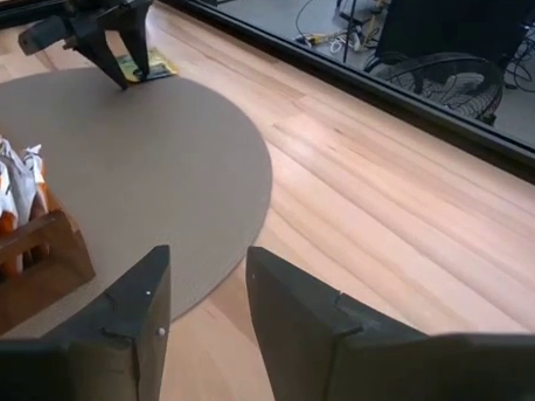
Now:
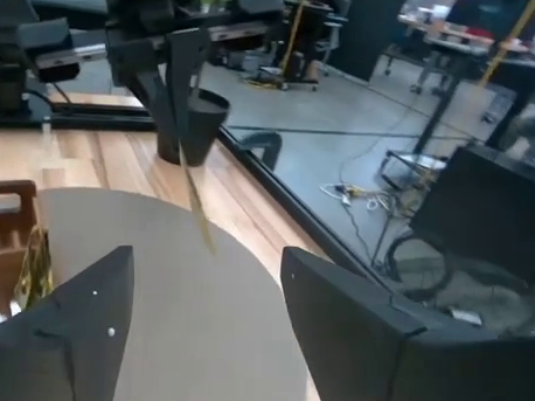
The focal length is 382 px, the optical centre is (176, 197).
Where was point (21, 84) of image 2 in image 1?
out of view
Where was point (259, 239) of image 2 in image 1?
[215, 67]
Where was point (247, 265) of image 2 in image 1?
[207, 90]
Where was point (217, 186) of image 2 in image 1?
[163, 36]
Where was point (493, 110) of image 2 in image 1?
out of view
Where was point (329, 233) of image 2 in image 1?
[281, 41]
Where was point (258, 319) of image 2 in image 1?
[228, 126]
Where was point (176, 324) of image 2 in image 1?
[153, 150]
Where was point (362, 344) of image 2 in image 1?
on the gripper
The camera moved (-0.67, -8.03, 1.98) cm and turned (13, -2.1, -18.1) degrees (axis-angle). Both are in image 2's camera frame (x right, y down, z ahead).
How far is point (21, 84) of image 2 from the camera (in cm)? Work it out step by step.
Match in image 1: out of view, so can't triangulate
Depth by eye ≈ 57.9 cm
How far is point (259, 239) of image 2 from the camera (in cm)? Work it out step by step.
Match in image 1: (215, 67)
Lens distortion: small
With the camera's turn undone = (215, 67) rotated by (-13, 2.1, 18.1) degrees = (251, 176)
Shift in y = 176 − 239 = -63 px
Pixels from centre = 176 − 197 = -21 px
Depth = (focal length × move down − pixels from centre × move ahead) / shift = (382 × (-8.03) − (-21) × 1.98) / (-63) = (-3067.46 − (-41.58)) / (-63) = -3025.88 / (-63) = 48.0 cm
